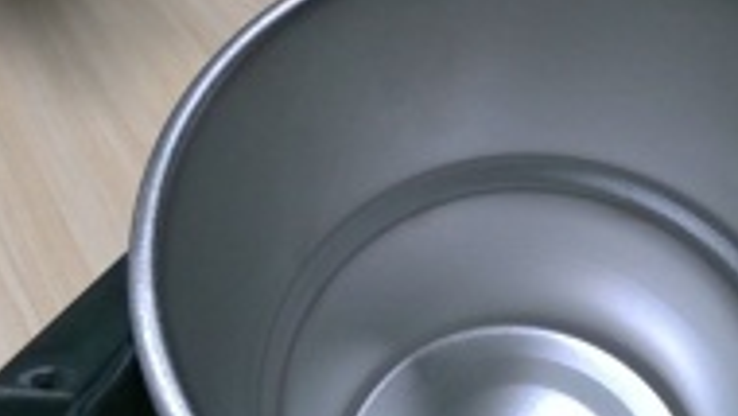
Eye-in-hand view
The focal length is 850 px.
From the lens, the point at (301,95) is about 0.09 metres away.
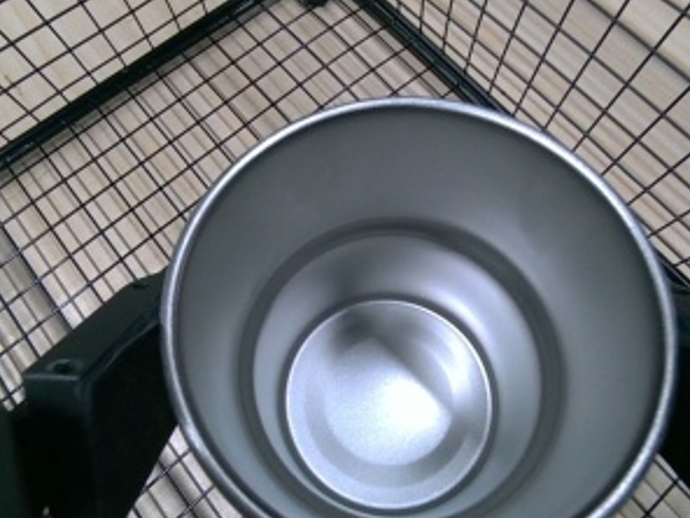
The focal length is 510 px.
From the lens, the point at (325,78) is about 0.20 metres away.
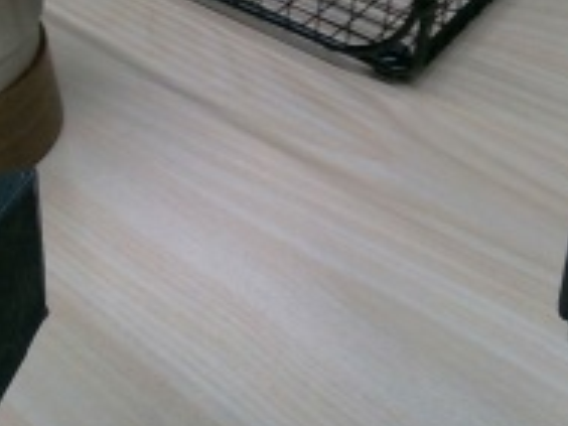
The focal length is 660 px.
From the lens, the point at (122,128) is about 0.22 metres away.
